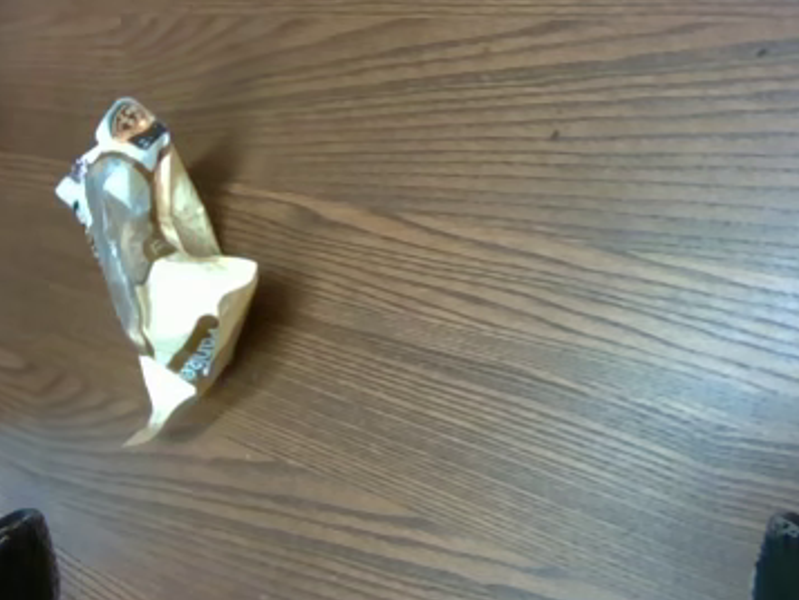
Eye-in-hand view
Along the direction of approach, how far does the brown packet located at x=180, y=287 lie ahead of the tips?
0.301 m

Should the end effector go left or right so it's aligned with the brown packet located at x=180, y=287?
left

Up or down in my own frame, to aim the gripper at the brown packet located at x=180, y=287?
down

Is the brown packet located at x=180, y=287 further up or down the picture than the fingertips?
up

